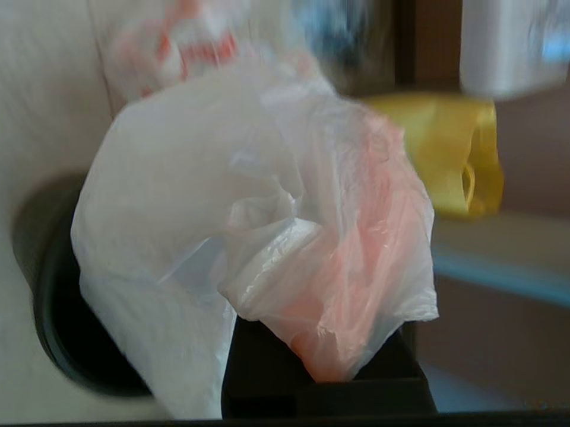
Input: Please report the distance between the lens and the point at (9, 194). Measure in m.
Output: 0.520
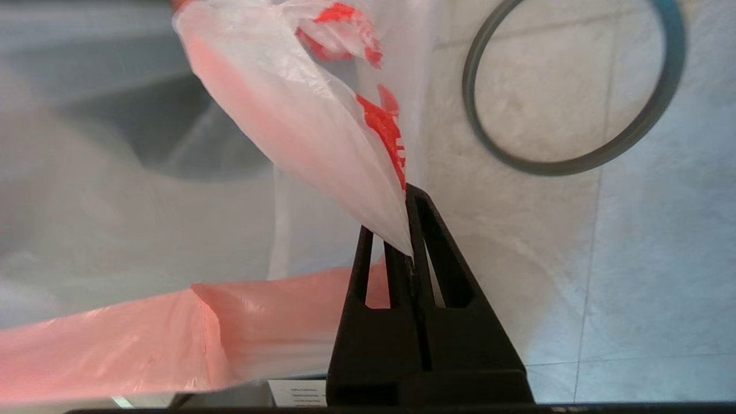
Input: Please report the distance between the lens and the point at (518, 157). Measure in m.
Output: 0.524
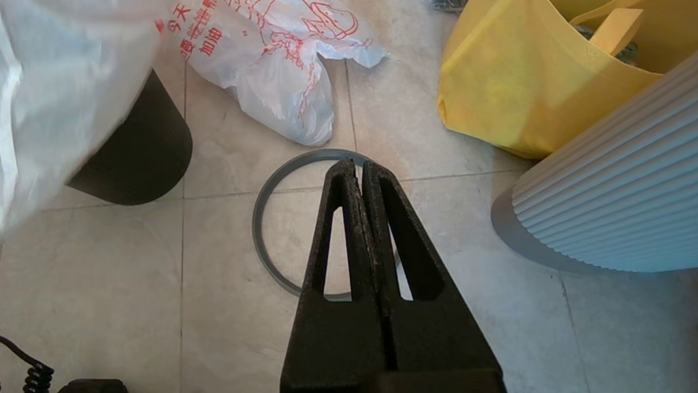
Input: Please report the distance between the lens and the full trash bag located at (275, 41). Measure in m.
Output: 0.662
